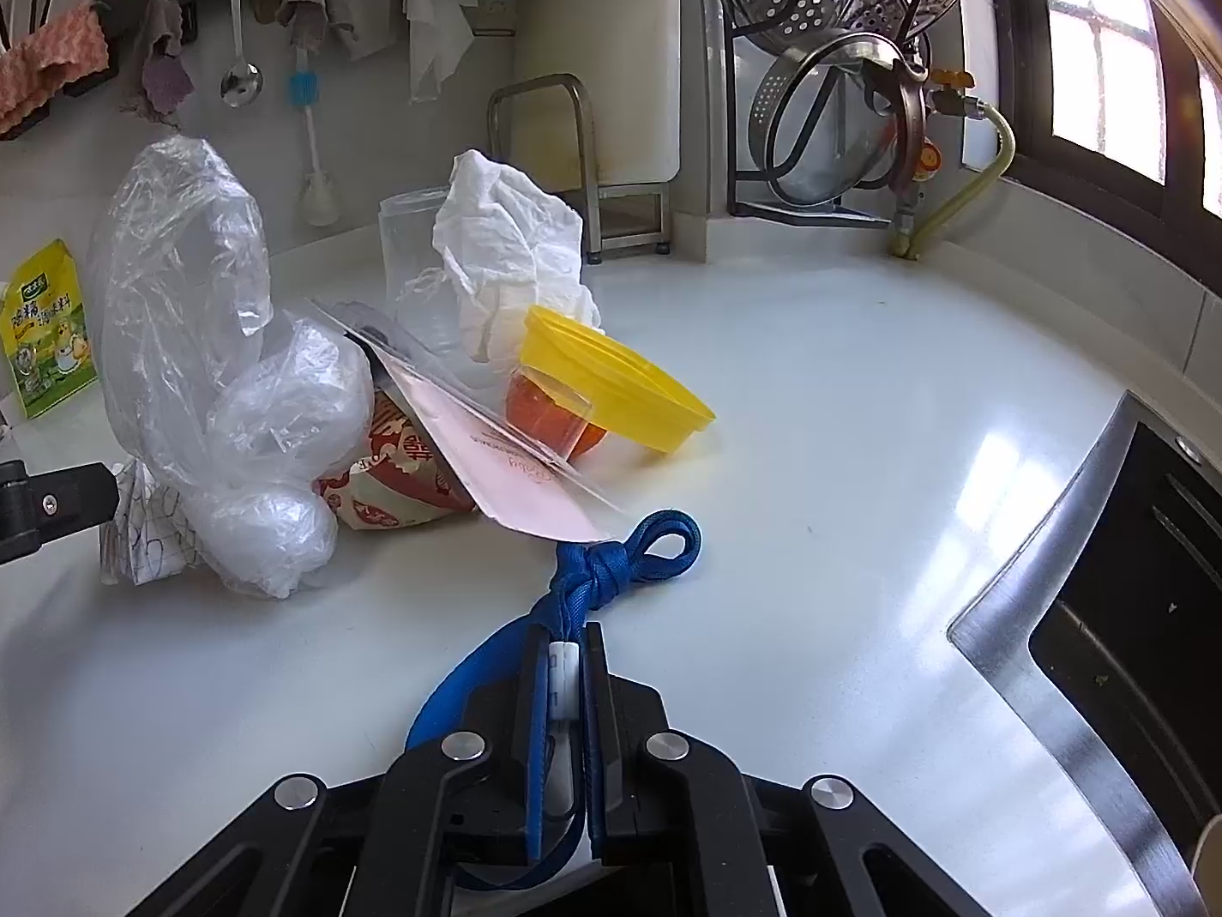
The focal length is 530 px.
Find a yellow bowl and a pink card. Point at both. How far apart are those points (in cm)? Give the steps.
Yellow bowl: pixel (617, 384), depth: about 16.3 cm
Pink card: pixel (496, 461), depth: about 15.7 cm
Difference across the image: about 4.5 cm
Depth difference = 16.3 - 15.7 = 0.6 cm
Distance = sqrt(difference across the image^2 + depth difference^2) = sqrt(4.5^2 + 0.6^2) = 4.5 cm
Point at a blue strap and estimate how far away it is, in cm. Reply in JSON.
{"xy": [617, 556], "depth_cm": 14.3}
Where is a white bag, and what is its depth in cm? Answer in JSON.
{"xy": [506, 238], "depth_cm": 19.1}
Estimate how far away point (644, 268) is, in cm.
38.2
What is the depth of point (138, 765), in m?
0.105
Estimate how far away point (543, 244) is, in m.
0.199
